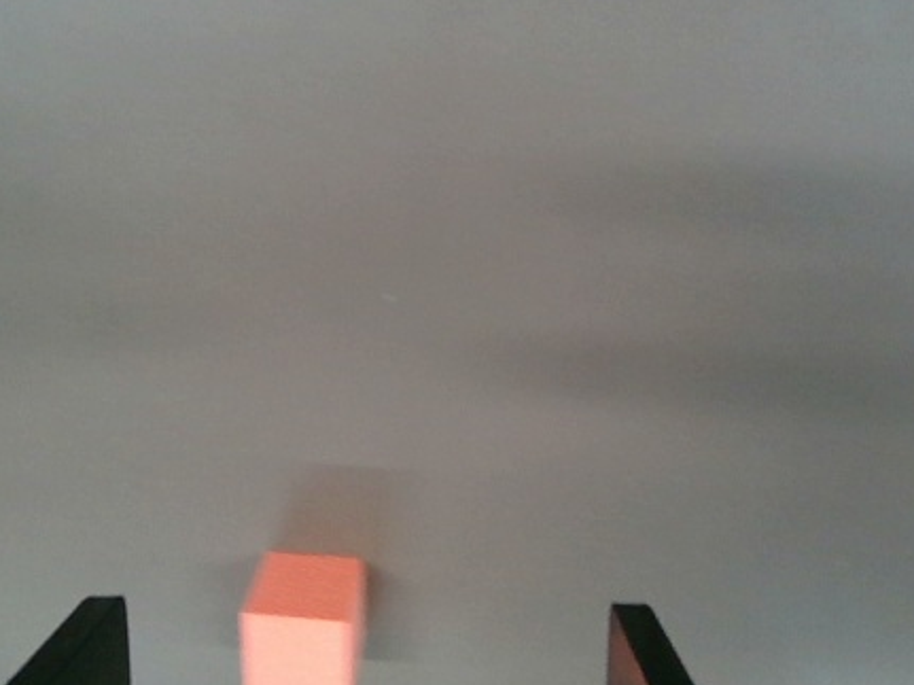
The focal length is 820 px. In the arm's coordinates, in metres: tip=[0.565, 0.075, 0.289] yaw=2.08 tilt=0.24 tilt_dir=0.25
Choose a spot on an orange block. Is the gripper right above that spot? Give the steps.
Orange block: pixel (304, 626)
Spot straight below the gripper: (437, 245)
Offset right in the picture: about -0.074 m
Offset up in the picture: about -0.210 m
Picture right, in the arm's axes = (cos(yaw), sin(yaw)) = (cos(2.08), sin(2.08)) = (-0.487, 0.873)
Picture up, in the arm's axes = (-sin(yaw), cos(yaw)) = (-0.873, -0.487)
Move = offset right * picture right + offset up * picture up = -0.074 * (-0.487, 0.873) + (-0.210) * (-0.873, -0.487) = (0.219, 0.038) m
Target = tip + move = (0.565, 0.075) + (0.219, 0.038) = (0.784, 0.113) m
Distance to move = sqrt(0.219^2 + 0.038^2) = 0.222 m
Lined up (within 0.02 m)? 0.222 >= 0.02, so no
